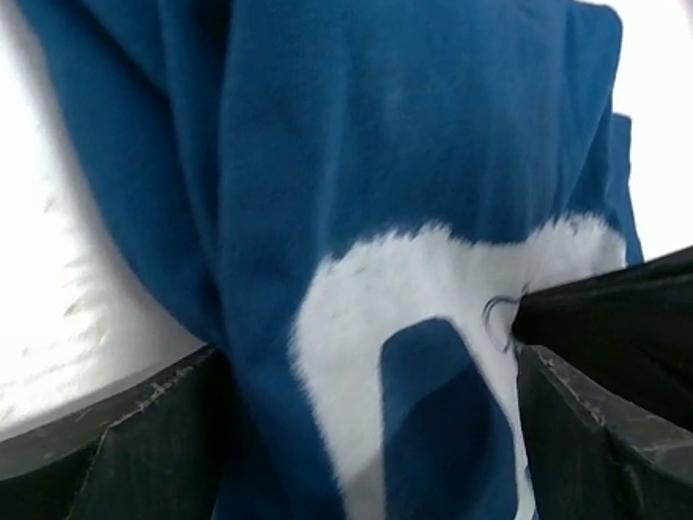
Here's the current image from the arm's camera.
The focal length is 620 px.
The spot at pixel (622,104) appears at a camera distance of 29.6 cm.
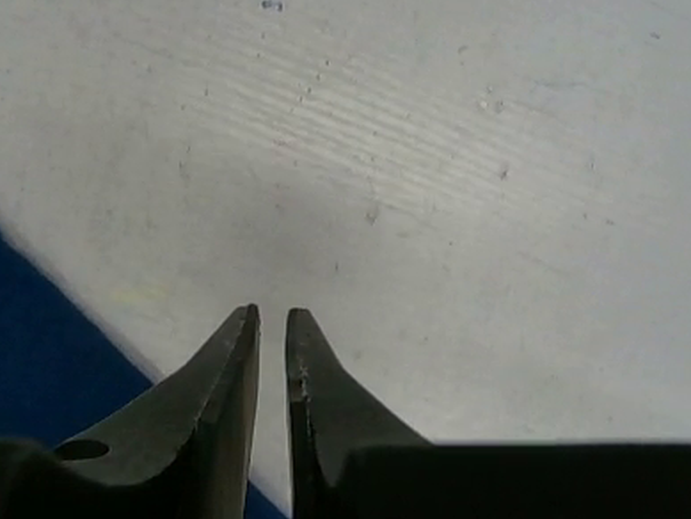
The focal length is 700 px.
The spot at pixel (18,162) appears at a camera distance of 22.8 cm.
